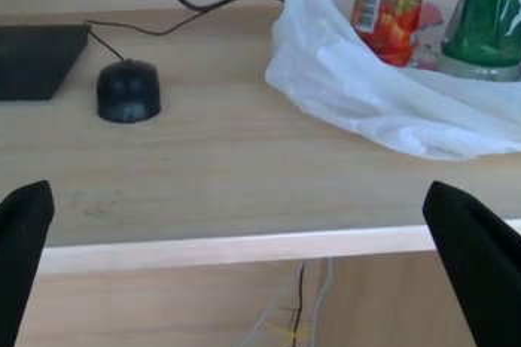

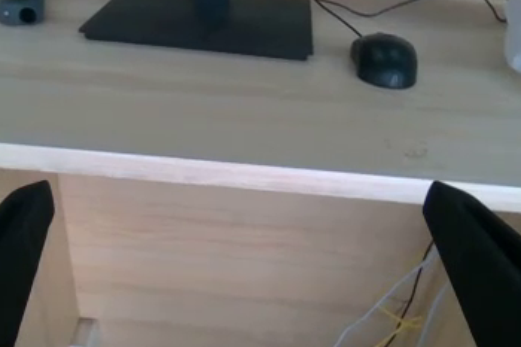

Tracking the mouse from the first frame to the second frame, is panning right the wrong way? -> no
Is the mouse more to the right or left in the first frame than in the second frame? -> left
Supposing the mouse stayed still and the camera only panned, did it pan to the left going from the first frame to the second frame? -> yes
